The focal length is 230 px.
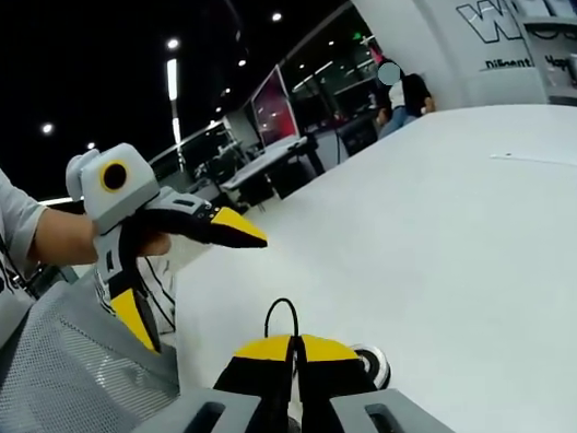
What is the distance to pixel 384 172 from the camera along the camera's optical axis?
45.4 centimetres

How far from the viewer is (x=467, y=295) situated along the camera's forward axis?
0.137m

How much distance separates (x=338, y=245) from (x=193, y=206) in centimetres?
18.9

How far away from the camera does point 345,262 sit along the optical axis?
10.21 inches

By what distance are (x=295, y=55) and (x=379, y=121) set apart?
2447 mm

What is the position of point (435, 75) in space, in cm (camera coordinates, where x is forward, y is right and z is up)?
(150.6, 132.8, 129.6)

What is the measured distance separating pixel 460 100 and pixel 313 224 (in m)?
2.106

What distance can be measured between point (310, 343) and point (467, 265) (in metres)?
0.168

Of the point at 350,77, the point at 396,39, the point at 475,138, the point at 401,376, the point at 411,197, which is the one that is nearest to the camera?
the point at 401,376

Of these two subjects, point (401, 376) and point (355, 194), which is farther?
point (355, 194)

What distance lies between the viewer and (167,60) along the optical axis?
199.0 centimetres

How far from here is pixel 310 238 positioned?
0.351 meters

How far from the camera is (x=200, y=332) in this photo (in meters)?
0.259

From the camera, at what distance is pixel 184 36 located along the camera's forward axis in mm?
1892

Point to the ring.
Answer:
(377, 355)

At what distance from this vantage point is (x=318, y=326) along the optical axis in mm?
195

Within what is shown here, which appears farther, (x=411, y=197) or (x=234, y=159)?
(x=234, y=159)

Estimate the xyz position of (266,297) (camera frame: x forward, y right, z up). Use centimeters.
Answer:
(27.0, -2.8, -9.9)
